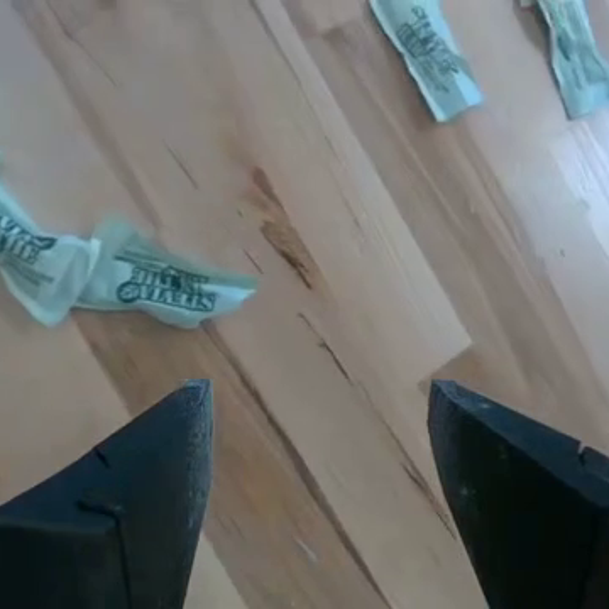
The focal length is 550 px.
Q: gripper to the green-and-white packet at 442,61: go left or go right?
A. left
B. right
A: B
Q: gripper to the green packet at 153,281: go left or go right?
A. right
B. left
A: B
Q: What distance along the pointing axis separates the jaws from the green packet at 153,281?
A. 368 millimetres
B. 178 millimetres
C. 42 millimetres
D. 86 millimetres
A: D
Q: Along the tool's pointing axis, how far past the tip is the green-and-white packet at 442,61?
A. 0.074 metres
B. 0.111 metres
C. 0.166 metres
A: C
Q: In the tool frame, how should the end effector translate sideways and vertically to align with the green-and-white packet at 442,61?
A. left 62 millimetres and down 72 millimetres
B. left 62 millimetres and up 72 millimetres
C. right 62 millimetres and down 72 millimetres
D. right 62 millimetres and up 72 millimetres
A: D
